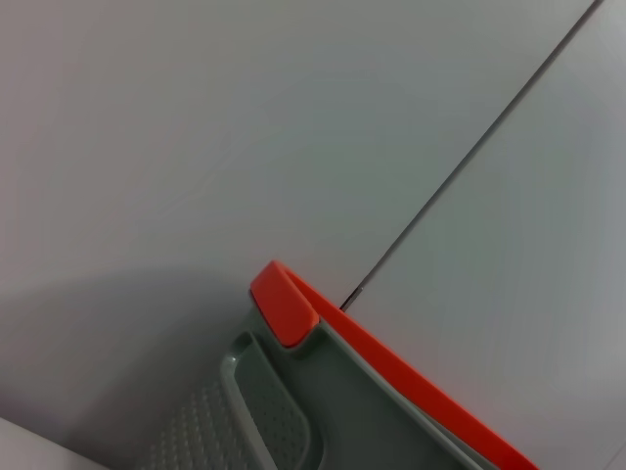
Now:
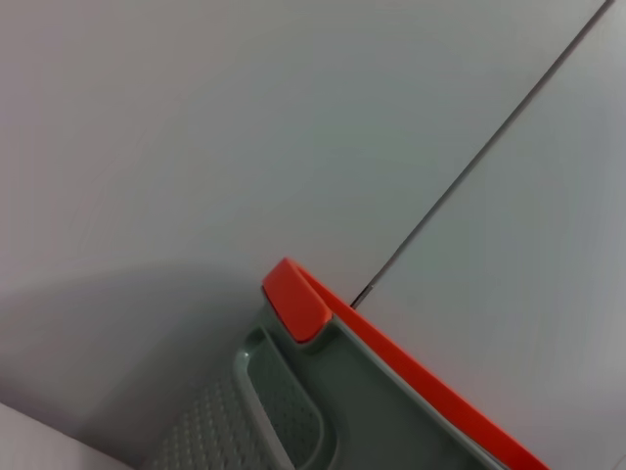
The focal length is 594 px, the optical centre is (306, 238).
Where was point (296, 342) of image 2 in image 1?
[283, 346]
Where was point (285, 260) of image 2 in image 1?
[272, 263]
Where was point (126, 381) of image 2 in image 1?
[113, 386]
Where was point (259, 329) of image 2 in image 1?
[246, 333]
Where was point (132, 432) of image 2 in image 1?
[119, 438]
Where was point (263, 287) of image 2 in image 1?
[251, 291]
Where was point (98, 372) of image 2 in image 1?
[84, 378]
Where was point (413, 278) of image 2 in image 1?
[402, 280]
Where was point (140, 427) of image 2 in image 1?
[127, 433]
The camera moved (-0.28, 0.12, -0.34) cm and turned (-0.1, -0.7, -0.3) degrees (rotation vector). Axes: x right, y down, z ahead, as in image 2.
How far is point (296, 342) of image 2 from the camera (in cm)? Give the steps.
Same point in image 1: (283, 346)
Lens distortion: small
Corrected for the turn = (283, 346) rotated by (0.1, 0.7, 0.3) degrees = (290, 345)
Parallax in x = 290 - 296 = -6 px, too small to triangulate
Depth ≈ 29.7 cm
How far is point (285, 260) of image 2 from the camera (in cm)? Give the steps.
Same point in image 1: (272, 263)
Lens distortion: small
Corrected for the turn = (272, 263) rotated by (0.1, 0.7, 0.3) degrees = (279, 262)
Parallax in x = 279 - 285 = -6 px, too small to triangulate
Depth ≈ 38.5 cm
